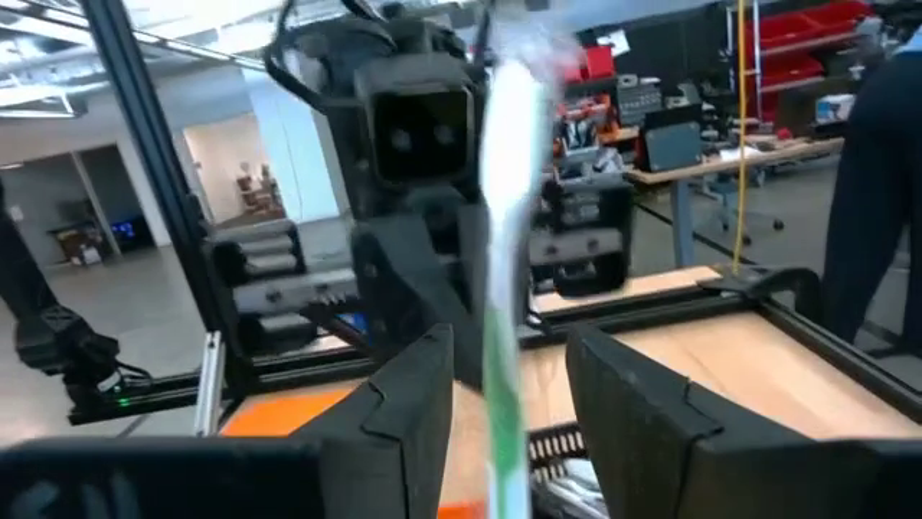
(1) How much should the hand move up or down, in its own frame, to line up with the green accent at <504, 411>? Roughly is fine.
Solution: down by 3 cm
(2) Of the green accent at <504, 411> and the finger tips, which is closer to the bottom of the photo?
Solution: the green accent at <504, 411>
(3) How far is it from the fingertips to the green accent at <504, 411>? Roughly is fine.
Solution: 3 cm
